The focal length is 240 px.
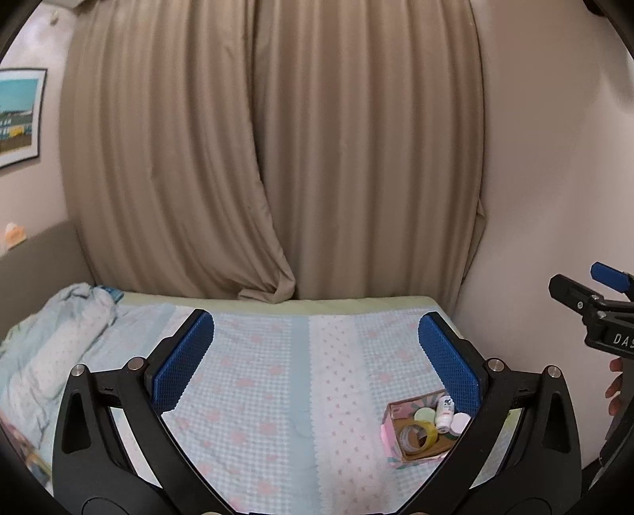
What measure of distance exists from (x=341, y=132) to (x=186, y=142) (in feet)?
1.871

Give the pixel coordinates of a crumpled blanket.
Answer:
[60,337]

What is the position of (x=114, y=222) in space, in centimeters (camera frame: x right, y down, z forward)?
(-95.8, -11.5, 86.5)

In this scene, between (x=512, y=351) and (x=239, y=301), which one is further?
(x=239, y=301)

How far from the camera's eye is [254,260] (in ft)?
3.156

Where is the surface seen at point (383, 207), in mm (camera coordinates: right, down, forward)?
(266, -155, 931)

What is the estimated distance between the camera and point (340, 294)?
108.4 cm

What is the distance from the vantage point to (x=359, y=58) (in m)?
0.680

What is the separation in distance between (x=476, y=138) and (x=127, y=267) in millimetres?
1697

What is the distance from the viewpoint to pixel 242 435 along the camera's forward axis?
513 millimetres

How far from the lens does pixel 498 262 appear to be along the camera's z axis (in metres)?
0.765

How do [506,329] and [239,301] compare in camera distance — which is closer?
[506,329]

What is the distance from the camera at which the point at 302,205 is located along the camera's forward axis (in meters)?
0.920

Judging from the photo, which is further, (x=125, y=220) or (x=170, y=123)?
(x=125, y=220)

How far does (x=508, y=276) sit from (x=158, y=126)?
1.479 meters

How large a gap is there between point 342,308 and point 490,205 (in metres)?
0.769

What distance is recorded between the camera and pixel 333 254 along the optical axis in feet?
3.335

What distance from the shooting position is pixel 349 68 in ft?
2.332
